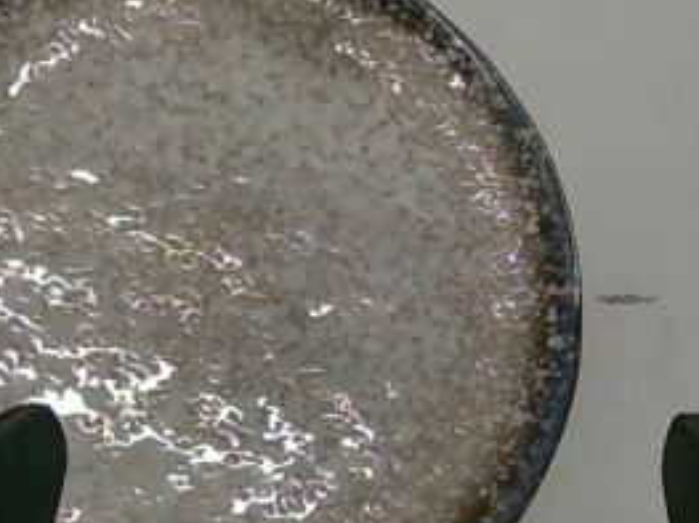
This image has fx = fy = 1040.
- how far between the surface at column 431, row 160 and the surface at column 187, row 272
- 10.7 cm.
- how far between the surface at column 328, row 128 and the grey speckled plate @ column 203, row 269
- 7.5 cm.
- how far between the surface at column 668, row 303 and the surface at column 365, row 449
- 14.9 cm.
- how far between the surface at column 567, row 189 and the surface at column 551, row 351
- 7.6 cm.
